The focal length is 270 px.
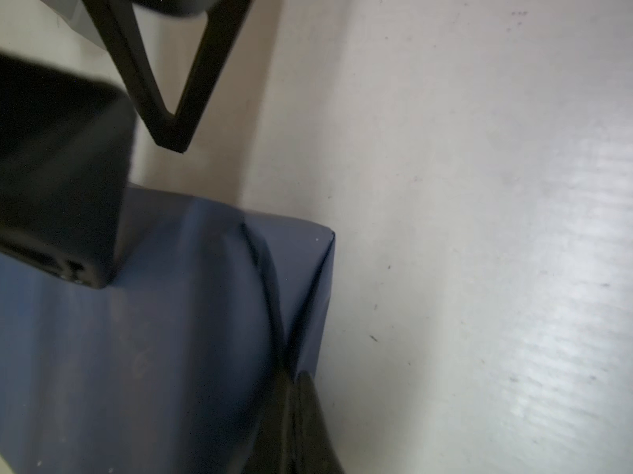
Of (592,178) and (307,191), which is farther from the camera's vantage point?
(307,191)

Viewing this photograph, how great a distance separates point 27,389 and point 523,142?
0.24 metres

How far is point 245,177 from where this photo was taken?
153mm

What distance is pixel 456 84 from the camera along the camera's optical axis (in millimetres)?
113

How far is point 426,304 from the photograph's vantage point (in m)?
0.12

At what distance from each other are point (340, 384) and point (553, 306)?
3.69 inches

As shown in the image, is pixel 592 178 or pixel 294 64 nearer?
pixel 592 178

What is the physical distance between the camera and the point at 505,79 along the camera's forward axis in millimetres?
107

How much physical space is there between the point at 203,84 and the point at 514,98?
118mm

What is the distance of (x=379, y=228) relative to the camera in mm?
126

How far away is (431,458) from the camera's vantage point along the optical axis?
0.12 m

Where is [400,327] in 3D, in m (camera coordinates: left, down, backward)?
(-0.038, 0.039, -0.124)

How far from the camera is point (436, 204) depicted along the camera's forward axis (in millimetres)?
117

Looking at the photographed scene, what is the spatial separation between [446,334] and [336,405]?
6.5 centimetres

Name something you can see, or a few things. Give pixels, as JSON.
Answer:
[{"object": "paper", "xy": [163, 328]}]

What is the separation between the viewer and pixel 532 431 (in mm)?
108

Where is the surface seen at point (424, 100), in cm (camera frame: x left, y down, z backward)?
(-4.6, -5.5, -11.8)
